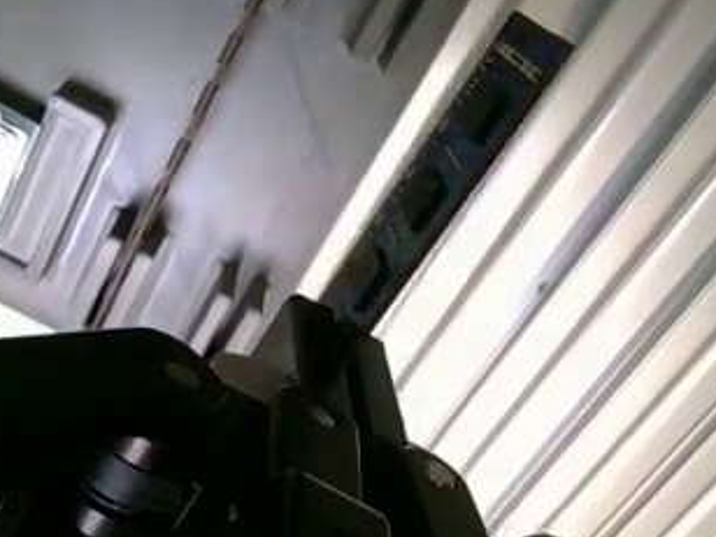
Longest side of the ram at (466, 154) — how long in inches? 2
camera to the ram at (466, 154) distance pls
(in inches) 5
